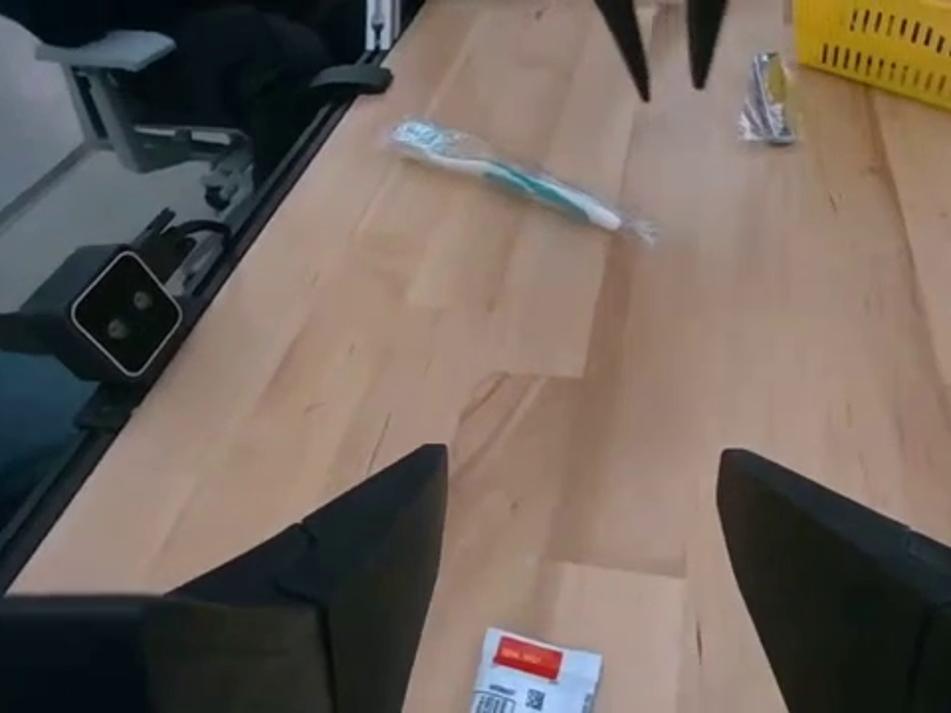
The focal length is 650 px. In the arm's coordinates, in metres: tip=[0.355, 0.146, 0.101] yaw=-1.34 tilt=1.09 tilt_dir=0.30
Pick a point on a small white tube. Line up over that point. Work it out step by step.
Small white tube: at (537, 676)
Spot straight below the gripper: (617, 670)
Offset right in the image ≈ -0.023 m
Offset up in the image ≈ -0.002 m
Image right, in the arm's axes = (cos(yaw), sin(yaw)) = (cos(-1.34), sin(-1.34)) = (0.229, -0.973)
Image up, in the arm's axes = (-sin(yaw), cos(yaw)) = (0.973, 0.229)
Move = offset right × image right + offset up × image up = -0.023 × (0.229, -0.973) + (-0.002) × (0.973, 0.229) = (-0.007, 0.022) m
New position = tip + move = (0.355, 0.146) + (-0.007, 0.022) = (0.348, 0.168) m
Distance to move = √((-0.007)² + 0.022²) = 0.023 m
Lined up to begin with (within 0.02 m)? 0.023 ≥ 0.02, so no
